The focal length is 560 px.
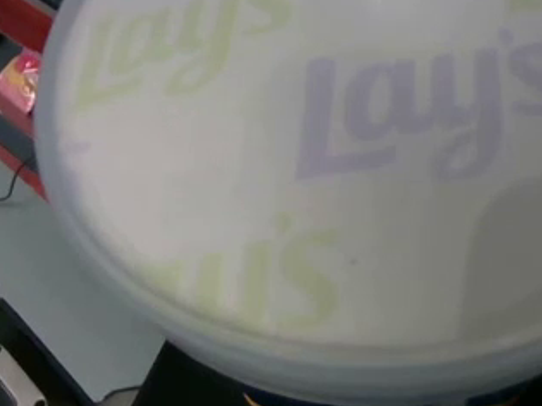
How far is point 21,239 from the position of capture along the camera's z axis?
140.1cm

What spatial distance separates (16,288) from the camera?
1.35 m

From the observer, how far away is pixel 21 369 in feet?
1.46

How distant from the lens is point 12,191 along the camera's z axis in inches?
57.42

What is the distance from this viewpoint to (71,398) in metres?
0.44

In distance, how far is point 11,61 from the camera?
1.04 metres
